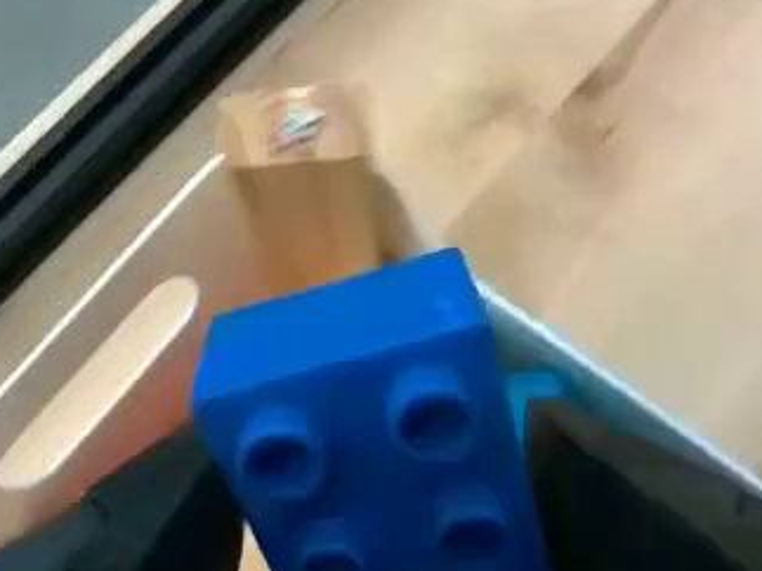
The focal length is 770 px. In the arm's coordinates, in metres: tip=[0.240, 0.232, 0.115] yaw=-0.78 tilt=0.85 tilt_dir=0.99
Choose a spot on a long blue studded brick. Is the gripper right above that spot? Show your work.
Long blue studded brick: pixel (390, 489)
Where the gripper would land: (384, 434)
Gap right in the picture ≈ 0.003 m
Gap up in the picture ≈ -0.013 m
Picture right, in the arm's axes = (cos(yaw), sin(yaw)) = (cos(-0.78), sin(-0.78)) = (0.711, -0.703)
Picture up, in the arm's axes = (-sin(yaw), cos(yaw)) = (0.703, 0.711)
Move = gap right × picture right + gap up × picture up = 0.003 × (0.711, -0.703) + (-0.013) × (0.703, 0.711) = (-0.007, -0.011) m
Goal = tip + move = (0.240, 0.232) + (-0.007, -0.011) = (0.233, 0.221) m
Distance to move = √((-0.007)² + (-0.011)²) = 0.013 m
Lined up (within 0.02 m)? 0.013 < 0.02, so yes
